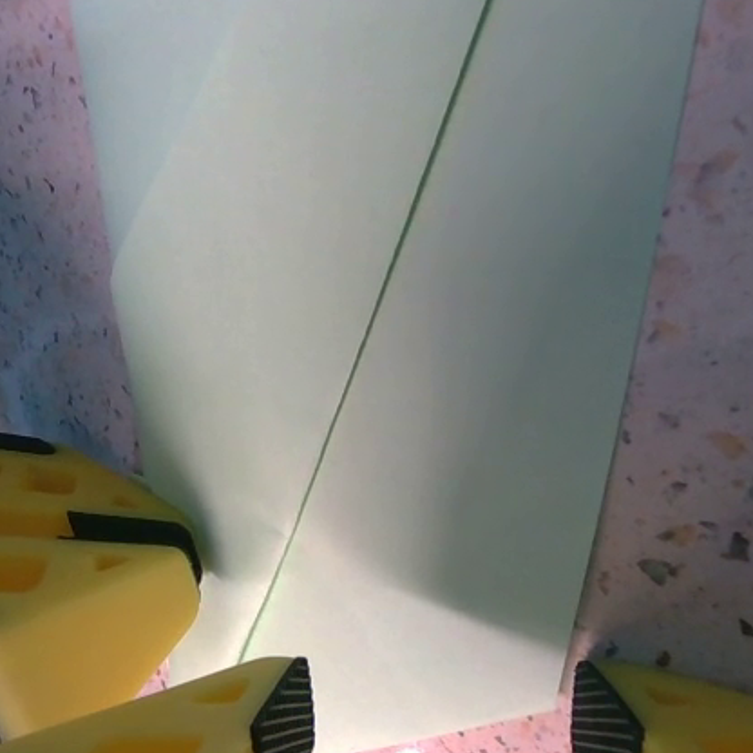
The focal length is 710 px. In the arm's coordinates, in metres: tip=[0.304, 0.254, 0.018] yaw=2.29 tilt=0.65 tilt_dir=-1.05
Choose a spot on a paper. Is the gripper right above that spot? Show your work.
Paper: at (428, 531)
Where the gripper would land: (489, 649)
Gap right in the picture: about -0.010 m
Gap up in the picture: about 0.016 m
Picture right, in the arm's axes = (cos(yaw), sin(yaw)) = (cos(2.29), sin(2.29)) = (-0.659, 0.752)
Picture up, in the arm's axes = (-sin(yaw), cos(yaw)) = (-0.752, -0.659)
Move = gap right * picture right + gap up * picture up = -0.010 * (-0.659, 0.752) + 0.016 * (-0.752, -0.659) = (-0.005, -0.018) m
Target = tip + move = (0.304, 0.254) + (-0.005, -0.018) = (0.299, 0.236) m
Distance to move = sqrt((-0.005)^2 + (-0.018)^2) = 0.019 m
Lined up (within 0.02 m)? 0.019 < 0.02, so yes
